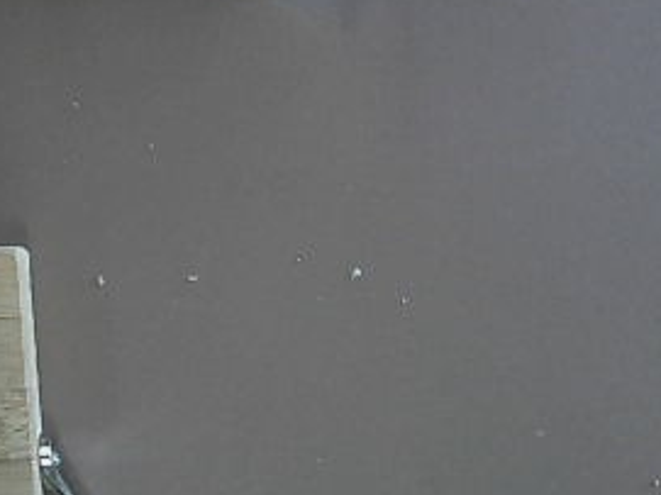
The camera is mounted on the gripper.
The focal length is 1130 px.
Estimate the distance that separates the point at [413, 28] and the point at [525, 54]. Answer in centimetres.
3.6

Checking: how far is the point at [223, 384] from the point at [337, 125], in centimetres?
9.0

Does the point at [413, 28] fall at a range of less than 20 cm from the camera? Reply YES or NO.
NO

please estimate depth for the point at [525, 54]
Answer in centimetres.
36.0

what is distance between the point at [98, 484] and the point at [445, 30]
Answer in centimetres.
18.1

Tell me how far into the scene the point at [462, 132] sits, measured from the camera. Answer in centimetres.
36.0

How far is the point at [445, 30] from where the picture was taken, in centimetres?
35.6

please estimate depth for the point at [337, 125]
Answer in centimetres.
35.5

